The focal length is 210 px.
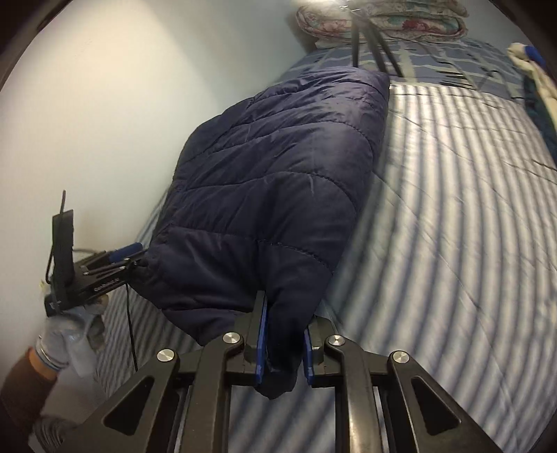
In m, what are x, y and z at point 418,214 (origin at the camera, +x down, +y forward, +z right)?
(-0.019, 0.140, 0.109)

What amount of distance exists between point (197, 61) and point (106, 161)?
335mm

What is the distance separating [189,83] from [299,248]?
1.740 ft

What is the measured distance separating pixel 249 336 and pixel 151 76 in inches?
21.06

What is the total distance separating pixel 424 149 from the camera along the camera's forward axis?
16.7cm

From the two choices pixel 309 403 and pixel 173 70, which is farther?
pixel 173 70

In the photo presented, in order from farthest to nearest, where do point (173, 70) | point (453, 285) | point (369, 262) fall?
point (173, 70) → point (369, 262) → point (453, 285)

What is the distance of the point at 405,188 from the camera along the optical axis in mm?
158

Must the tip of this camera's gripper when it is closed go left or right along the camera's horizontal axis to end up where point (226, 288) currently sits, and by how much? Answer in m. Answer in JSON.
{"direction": "left", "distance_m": 0.034}

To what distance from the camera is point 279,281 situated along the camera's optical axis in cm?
10.4

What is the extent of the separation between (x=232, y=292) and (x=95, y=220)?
1.269 feet

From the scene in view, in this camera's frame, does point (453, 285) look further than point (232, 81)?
No

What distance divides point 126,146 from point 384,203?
0.463 meters

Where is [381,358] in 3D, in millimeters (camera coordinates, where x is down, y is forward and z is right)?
(46, 67, 40)

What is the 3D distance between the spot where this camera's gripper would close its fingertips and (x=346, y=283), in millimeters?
49

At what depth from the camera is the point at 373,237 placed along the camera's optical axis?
14.9cm

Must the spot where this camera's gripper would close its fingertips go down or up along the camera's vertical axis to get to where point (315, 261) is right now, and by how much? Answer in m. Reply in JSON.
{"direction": "up", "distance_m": 0.026}

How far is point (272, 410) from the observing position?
4.35 inches

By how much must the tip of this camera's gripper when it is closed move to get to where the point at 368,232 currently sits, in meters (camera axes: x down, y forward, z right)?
(-0.041, 0.023, 0.068)

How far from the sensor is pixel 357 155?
0.131 metres

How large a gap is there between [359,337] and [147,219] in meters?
0.461

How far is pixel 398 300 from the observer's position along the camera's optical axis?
0.386ft

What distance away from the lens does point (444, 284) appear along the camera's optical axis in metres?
0.106

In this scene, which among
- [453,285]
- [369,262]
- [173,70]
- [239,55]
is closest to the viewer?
[453,285]

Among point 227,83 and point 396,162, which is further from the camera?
point 227,83

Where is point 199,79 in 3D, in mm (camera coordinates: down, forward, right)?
(-403, 410, -194)

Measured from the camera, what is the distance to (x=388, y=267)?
0.133 m
